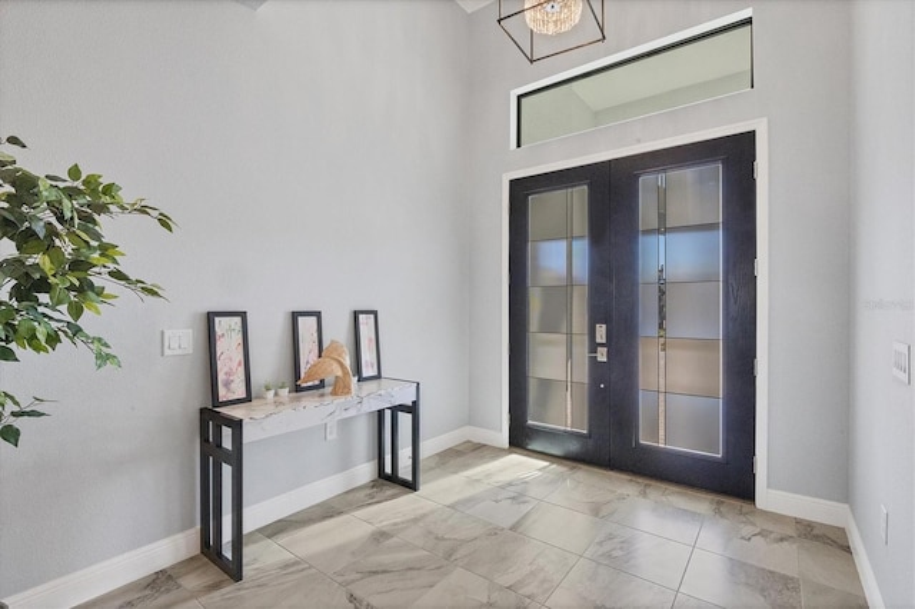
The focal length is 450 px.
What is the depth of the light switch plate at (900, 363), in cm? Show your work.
Opposite edges: (901, 342), (901, 382)
Physical span ≈ 13.7 cm
Span in the image = 382 - 342 = 40 px
Depth = focal length * physical span / span in the image = 450 * 13.7 / 40 = 154.1 cm
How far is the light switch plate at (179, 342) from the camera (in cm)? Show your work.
Opposite edges: (161, 342), (193, 342)
Physical span ≈ 15.7 cm
Span in the image = 193 - 161 = 32 px
Depth = focal length * physical span / span in the image = 450 * 15.7 / 32 = 220.8 cm
